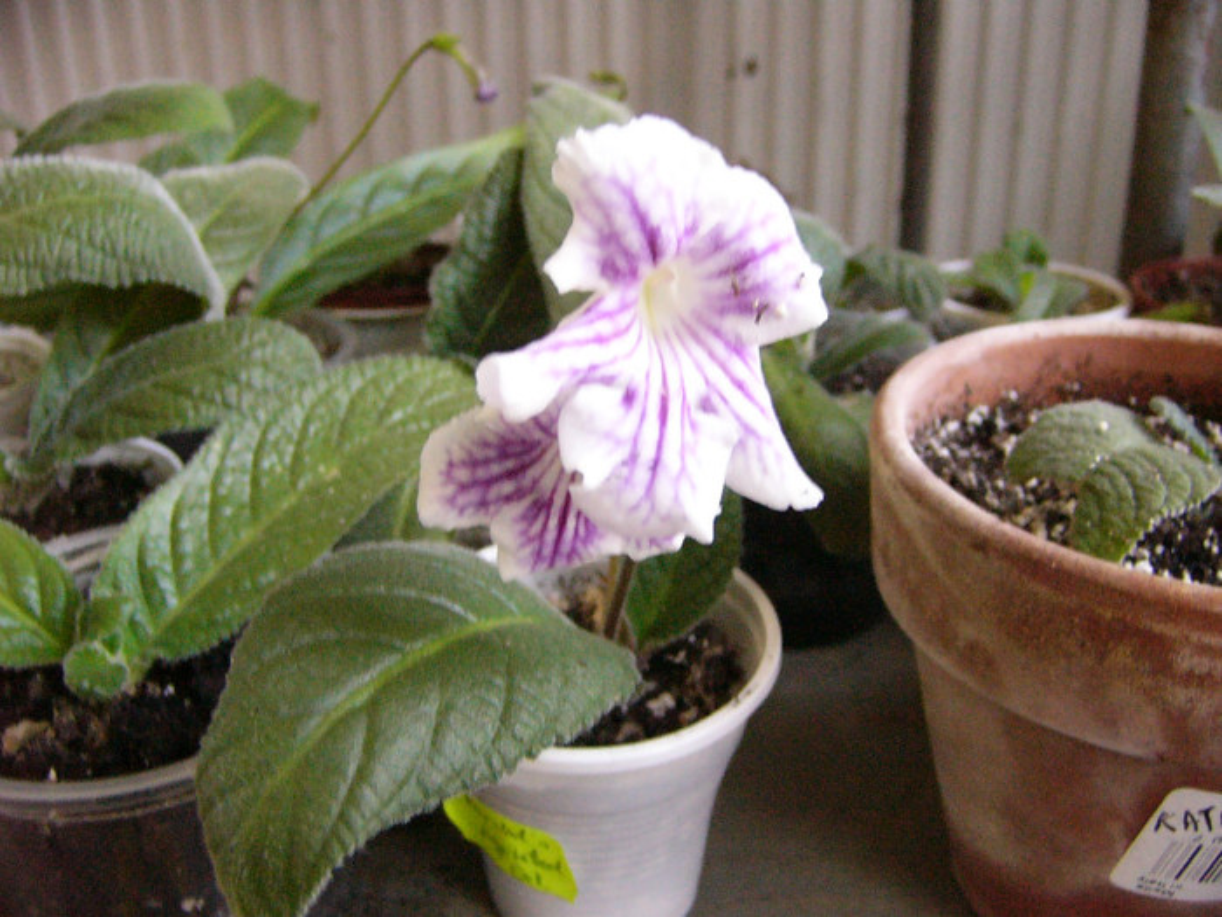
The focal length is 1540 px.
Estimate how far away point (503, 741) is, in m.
0.306
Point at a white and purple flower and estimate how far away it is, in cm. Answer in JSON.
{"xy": [636, 362], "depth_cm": 27.1}
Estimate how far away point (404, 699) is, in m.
0.311
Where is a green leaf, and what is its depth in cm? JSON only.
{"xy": [273, 500], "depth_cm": 37.1}
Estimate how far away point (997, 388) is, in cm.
41.0
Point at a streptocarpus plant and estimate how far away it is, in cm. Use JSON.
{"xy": [547, 495], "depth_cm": 30.2}
